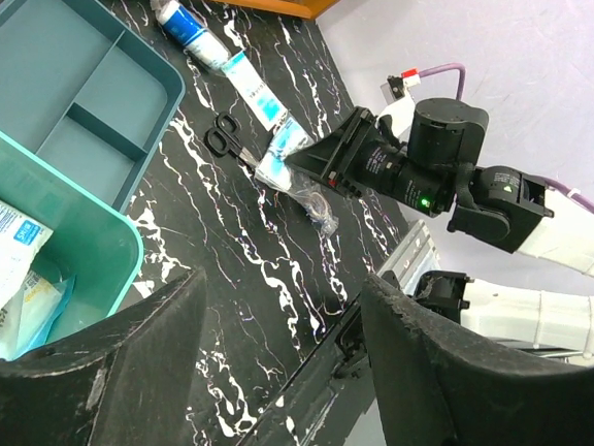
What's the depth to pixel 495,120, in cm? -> 67.0
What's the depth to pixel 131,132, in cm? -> 39.3
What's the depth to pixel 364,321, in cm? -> 13.9
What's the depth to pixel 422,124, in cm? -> 38.8
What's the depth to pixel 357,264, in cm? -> 63.4
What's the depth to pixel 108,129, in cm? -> 35.9
